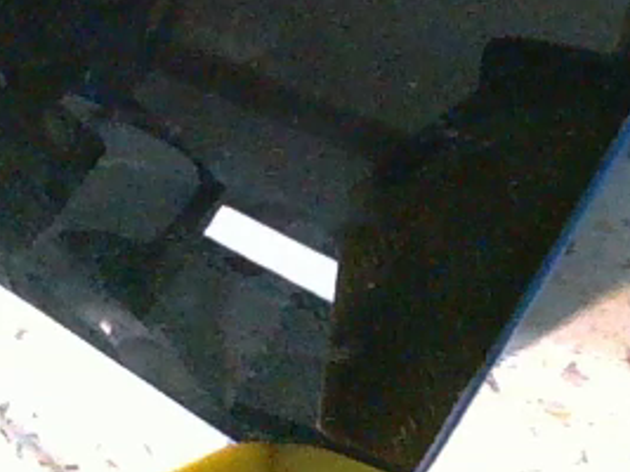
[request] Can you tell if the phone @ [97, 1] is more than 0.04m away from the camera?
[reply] yes
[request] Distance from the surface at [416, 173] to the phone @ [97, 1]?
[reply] approximately 0.042m
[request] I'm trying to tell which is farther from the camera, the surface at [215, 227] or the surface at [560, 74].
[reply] the surface at [215, 227]
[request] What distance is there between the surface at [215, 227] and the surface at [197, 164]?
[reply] approximately 0.008m
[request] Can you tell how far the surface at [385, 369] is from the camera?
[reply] approximately 0.111m
